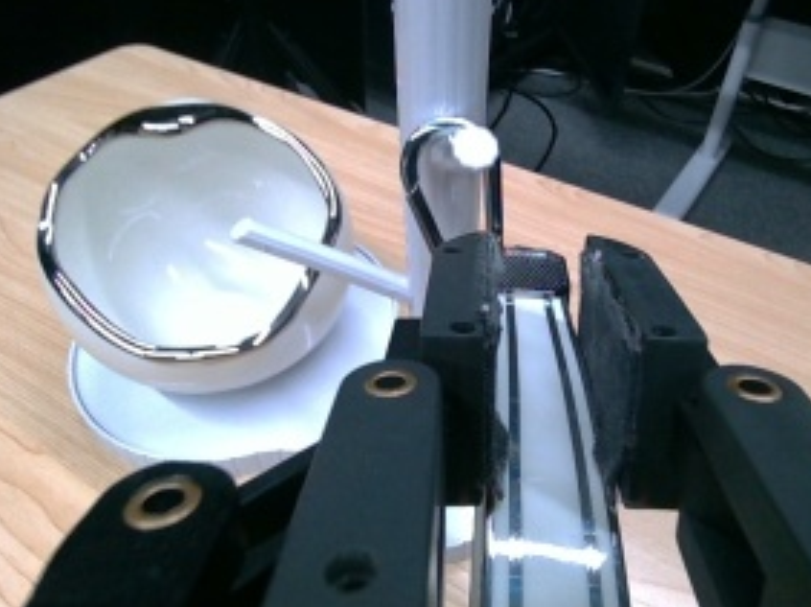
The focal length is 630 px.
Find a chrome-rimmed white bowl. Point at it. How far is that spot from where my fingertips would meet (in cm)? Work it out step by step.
Where the fingertips would meet: at (533, 315), depth ≈ 11.2 cm
Chrome-rimmed white bowl: at (188, 309), depth ≈ 31.6 cm
Ahead = object depth - fingertip depth = 31.6 - 11.2 = 20.4 cm
Right of the fingertips ≈ -15.9 cm
Down from the fingertips ≈ 1.2 cm
Total distance = sqrt(ahead^2 + right^2 + down^2) = sqrt(20.4^2 + (-15.9)^2 + 1.2^2) = 25.9 cm
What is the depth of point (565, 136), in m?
1.703
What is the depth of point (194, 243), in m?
0.324
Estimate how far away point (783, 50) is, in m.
1.399
